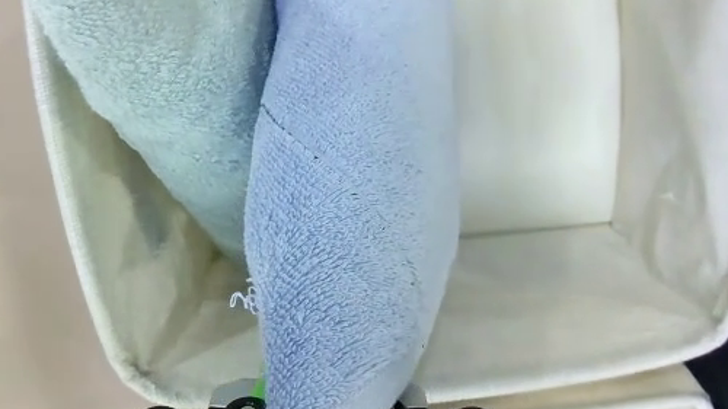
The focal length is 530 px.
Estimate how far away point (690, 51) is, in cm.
19.7
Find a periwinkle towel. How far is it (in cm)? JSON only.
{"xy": [353, 227], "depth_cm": 11.5}
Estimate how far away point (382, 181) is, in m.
0.121
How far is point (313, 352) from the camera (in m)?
0.102
